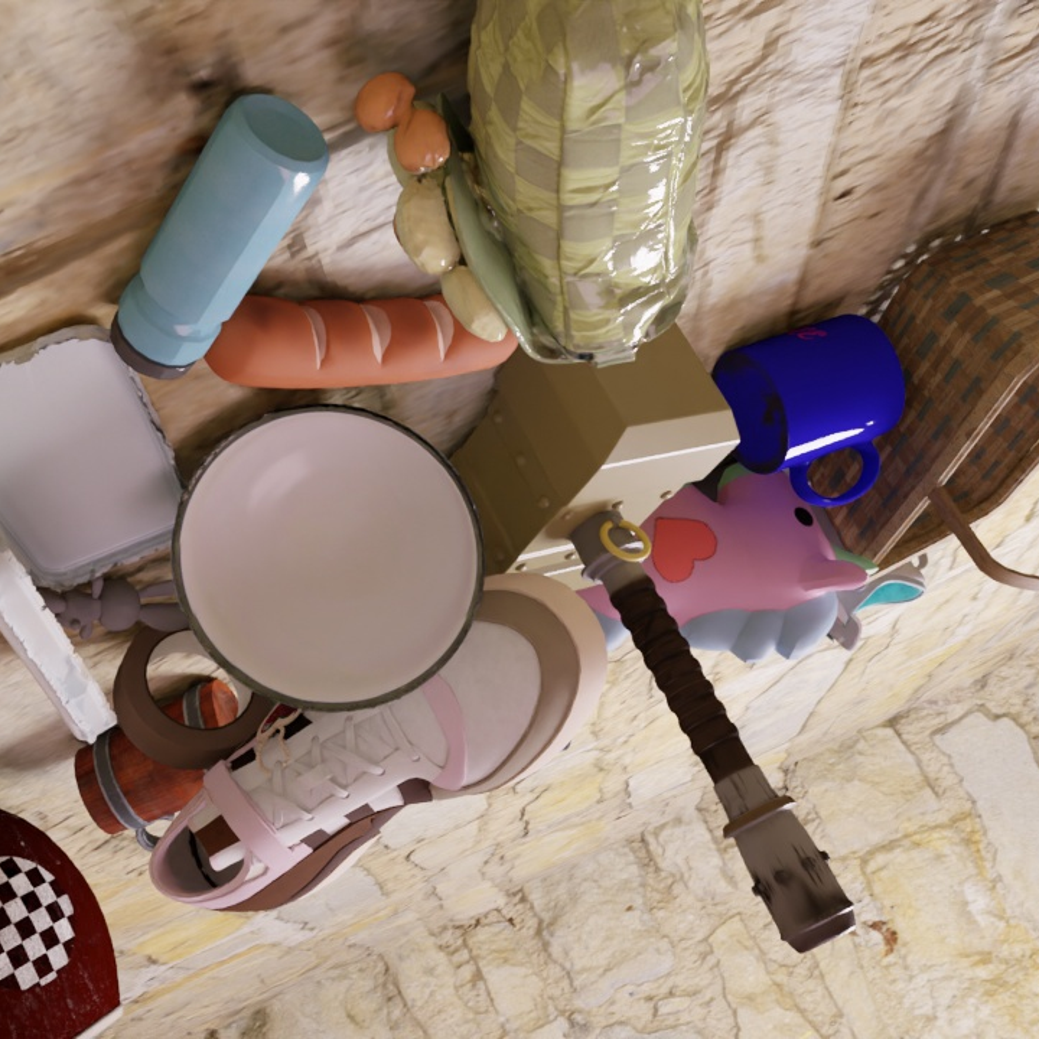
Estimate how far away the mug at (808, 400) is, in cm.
81.4
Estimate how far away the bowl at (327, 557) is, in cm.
67.0
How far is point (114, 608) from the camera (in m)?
0.723
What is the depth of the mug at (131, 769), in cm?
94.4
